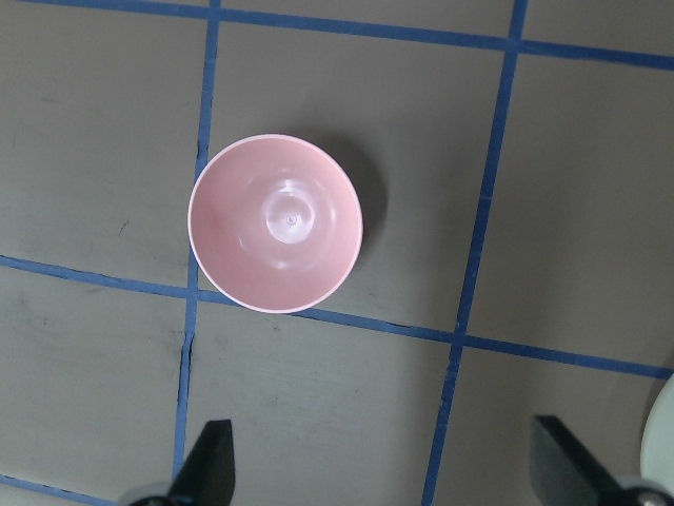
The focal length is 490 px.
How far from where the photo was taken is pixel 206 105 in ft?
1.358

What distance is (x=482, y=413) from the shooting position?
427 millimetres

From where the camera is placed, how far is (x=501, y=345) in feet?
1.359

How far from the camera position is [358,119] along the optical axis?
399 millimetres

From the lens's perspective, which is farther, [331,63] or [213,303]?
[213,303]

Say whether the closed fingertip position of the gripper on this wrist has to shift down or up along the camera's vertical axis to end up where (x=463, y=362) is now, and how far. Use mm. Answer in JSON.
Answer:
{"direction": "down", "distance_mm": 37}

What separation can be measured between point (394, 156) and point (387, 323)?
14.2cm

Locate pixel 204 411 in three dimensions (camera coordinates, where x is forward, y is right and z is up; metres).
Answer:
(0.464, -0.130, -0.152)

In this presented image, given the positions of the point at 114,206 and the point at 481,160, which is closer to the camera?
the point at 481,160

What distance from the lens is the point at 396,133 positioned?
396 millimetres

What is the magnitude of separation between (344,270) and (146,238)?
19.5 cm

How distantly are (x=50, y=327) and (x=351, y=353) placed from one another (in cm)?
29.5

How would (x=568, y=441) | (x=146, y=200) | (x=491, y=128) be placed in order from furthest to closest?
(x=146, y=200)
(x=491, y=128)
(x=568, y=441)

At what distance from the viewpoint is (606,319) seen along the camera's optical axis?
1.307 feet

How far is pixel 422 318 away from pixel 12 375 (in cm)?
41.2

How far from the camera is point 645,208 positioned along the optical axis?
14.97 inches

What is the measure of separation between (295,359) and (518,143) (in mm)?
265

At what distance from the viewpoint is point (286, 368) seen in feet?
1.460

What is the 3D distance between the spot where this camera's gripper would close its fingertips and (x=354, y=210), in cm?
22.2

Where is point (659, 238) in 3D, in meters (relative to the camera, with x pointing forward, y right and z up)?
(0.382, 0.251, 0.011)

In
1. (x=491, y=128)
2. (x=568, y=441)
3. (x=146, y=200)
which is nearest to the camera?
(x=568, y=441)

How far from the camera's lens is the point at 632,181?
0.378 m

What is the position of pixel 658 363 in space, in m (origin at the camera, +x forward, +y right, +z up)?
(0.398, 0.260, -0.091)

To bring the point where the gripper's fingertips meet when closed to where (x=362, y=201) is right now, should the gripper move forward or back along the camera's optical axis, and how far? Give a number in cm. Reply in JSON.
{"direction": "forward", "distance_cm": 24.9}

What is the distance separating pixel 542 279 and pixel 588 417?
5.01 inches

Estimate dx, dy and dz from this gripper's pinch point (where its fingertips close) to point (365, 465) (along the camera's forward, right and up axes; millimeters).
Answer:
(290, 11, -139)
